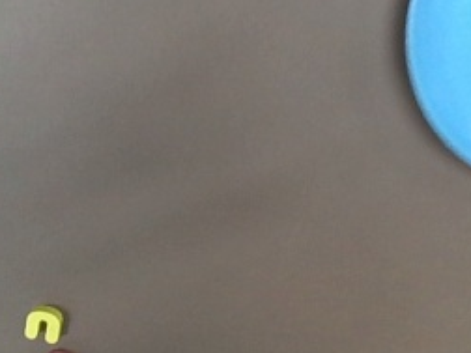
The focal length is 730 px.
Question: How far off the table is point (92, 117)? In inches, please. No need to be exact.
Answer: 0 inches

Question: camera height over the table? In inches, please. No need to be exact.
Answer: 17 inches

